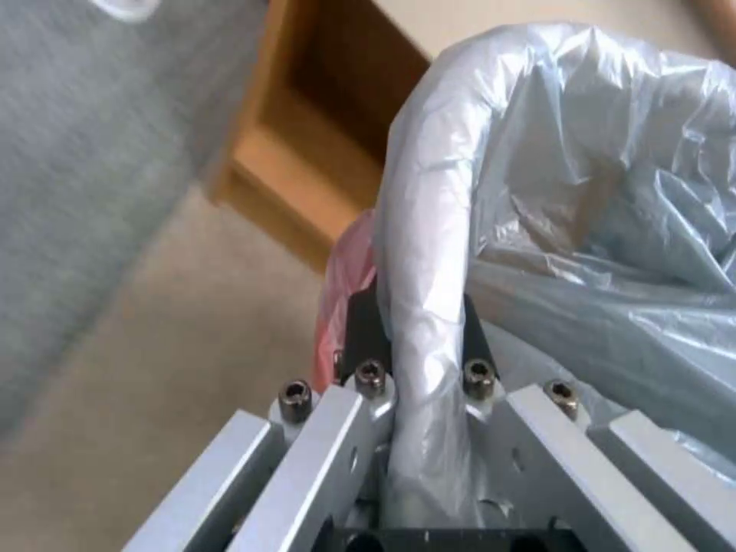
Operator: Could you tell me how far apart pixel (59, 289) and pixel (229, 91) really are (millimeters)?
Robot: 347 millimeters
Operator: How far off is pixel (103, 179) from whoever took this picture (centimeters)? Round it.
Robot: 41 centimeters
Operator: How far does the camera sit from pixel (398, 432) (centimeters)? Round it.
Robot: 10 centimeters
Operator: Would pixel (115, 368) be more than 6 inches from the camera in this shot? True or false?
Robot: true
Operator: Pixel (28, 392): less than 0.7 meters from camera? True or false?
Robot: true
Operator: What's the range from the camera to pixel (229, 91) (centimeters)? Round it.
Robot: 60 centimeters
